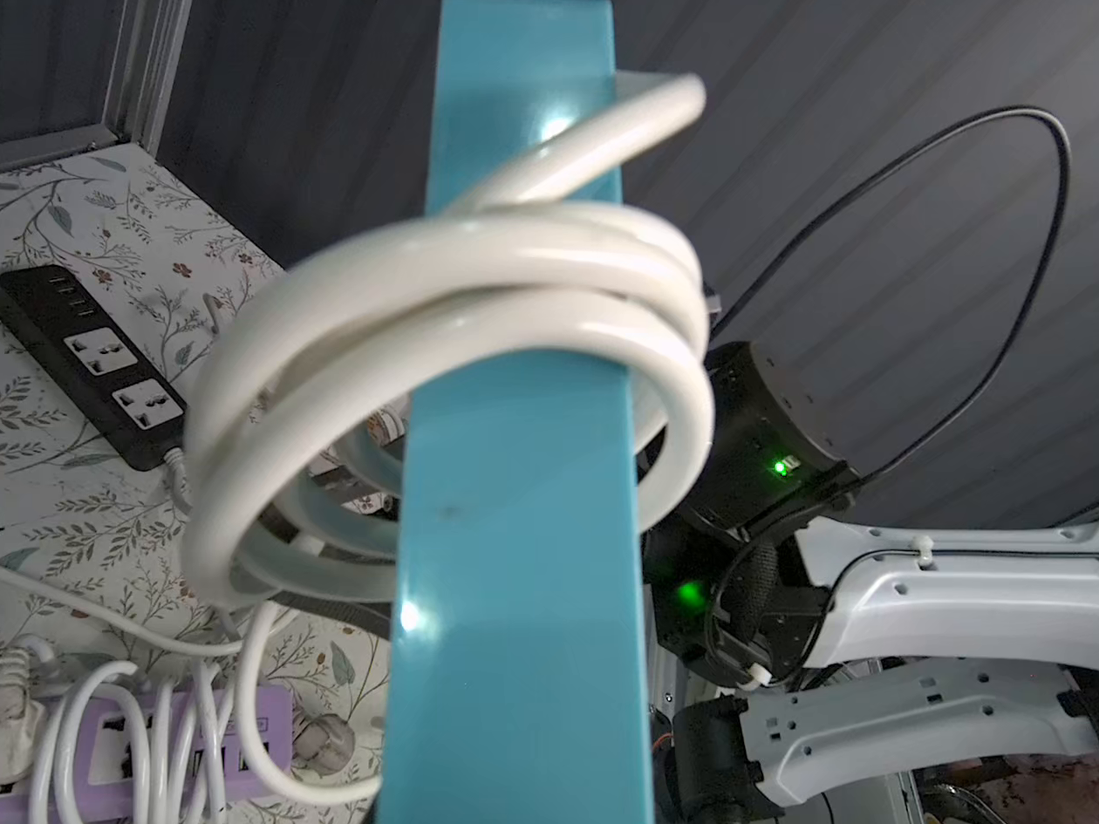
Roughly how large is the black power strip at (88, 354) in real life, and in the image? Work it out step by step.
Real span ≈ 16.4 cm
Edge pixels: (13, 270), (171, 448)
Span in pixels = √((171 − 13)² + (448 − 270)²) = 238 px
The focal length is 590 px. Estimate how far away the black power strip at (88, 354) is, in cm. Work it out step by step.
Depth = focal length × real span / span in pixels = 590 × 16.4 / 238 = 40.7 cm
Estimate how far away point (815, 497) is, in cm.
24.8
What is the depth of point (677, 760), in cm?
46.8
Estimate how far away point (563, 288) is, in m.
0.07
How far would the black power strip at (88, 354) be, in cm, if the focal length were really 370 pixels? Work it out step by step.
Depth = focal length × real span / span in pixels = 370 × 16.4 / 238 = 25.5 cm
